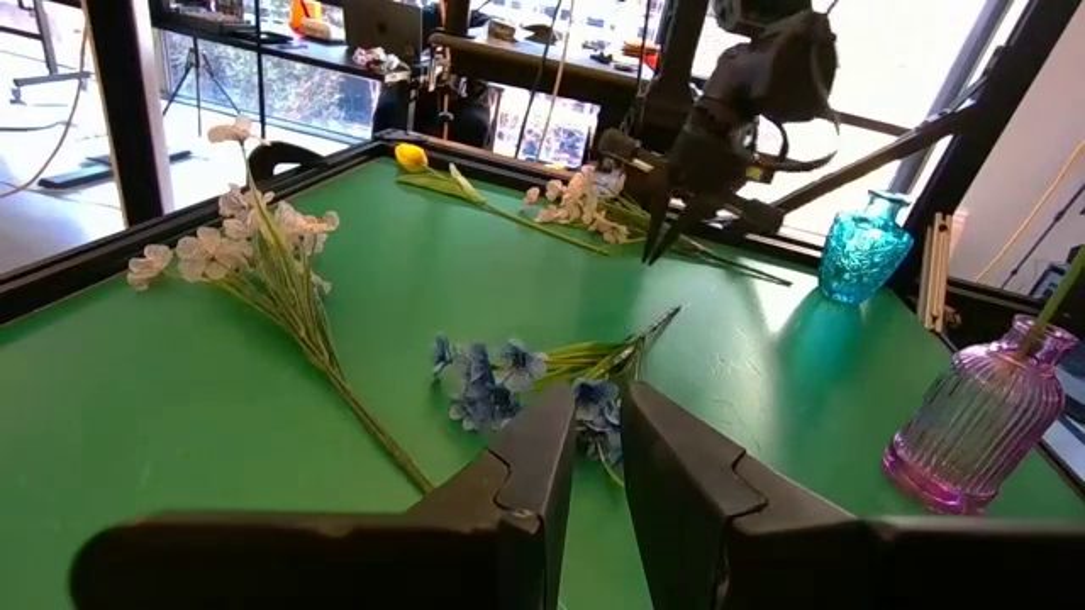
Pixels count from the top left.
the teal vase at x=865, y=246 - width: 8.6 cm.
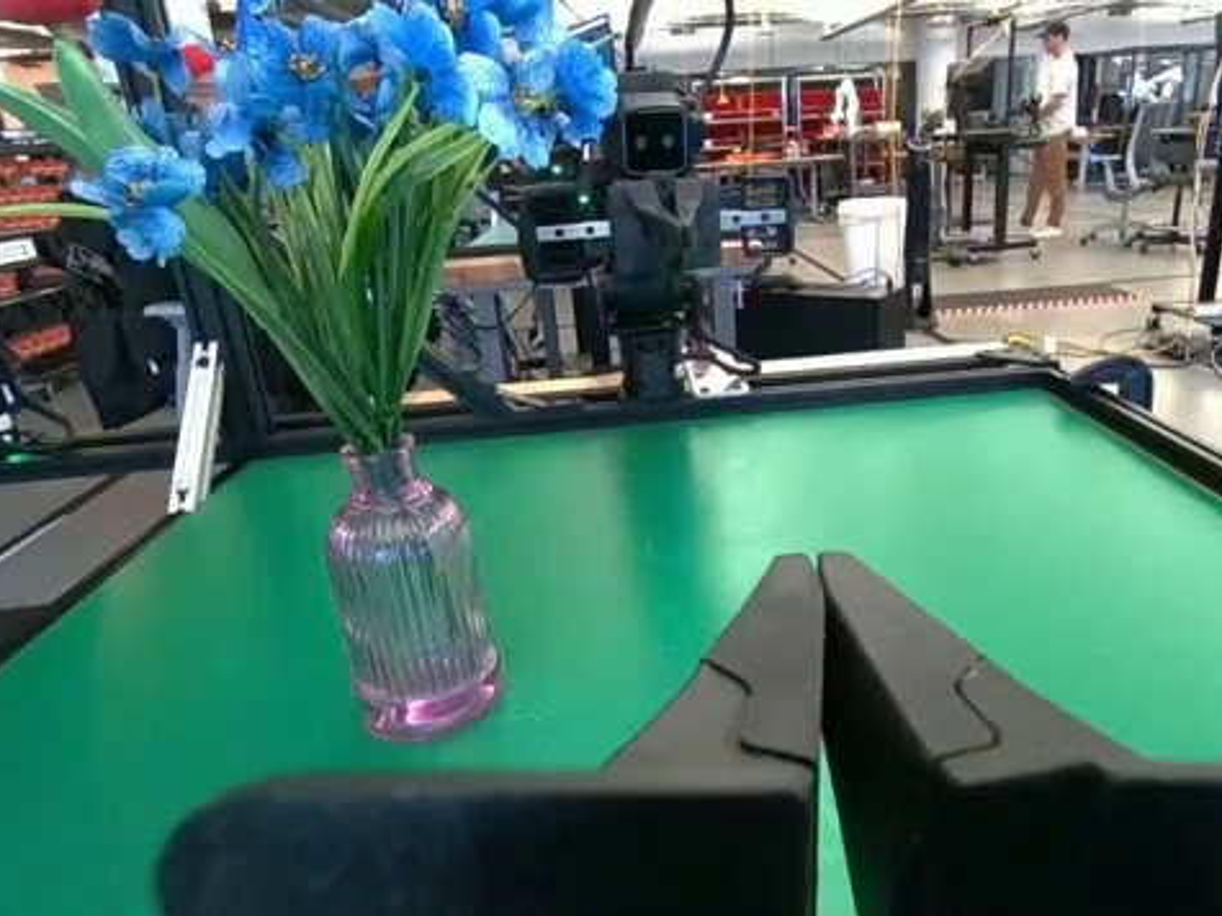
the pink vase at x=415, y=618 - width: 5.8 cm.
